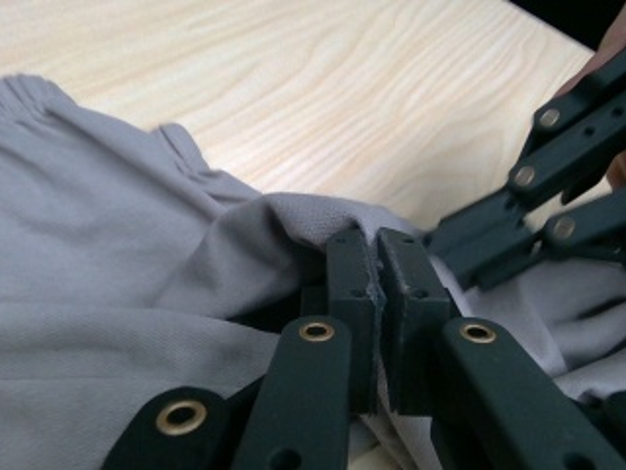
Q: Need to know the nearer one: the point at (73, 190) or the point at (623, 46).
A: The nearer one is the point at (623, 46).
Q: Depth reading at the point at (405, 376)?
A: Maybe 7.8 centimetres.
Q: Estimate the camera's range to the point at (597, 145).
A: 12.9 centimetres or so.
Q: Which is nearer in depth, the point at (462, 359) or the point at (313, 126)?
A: The point at (462, 359) sits closer.
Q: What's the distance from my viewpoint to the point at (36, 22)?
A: Close to 23.3 centimetres.
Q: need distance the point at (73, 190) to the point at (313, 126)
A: It comes to 12.3 centimetres.
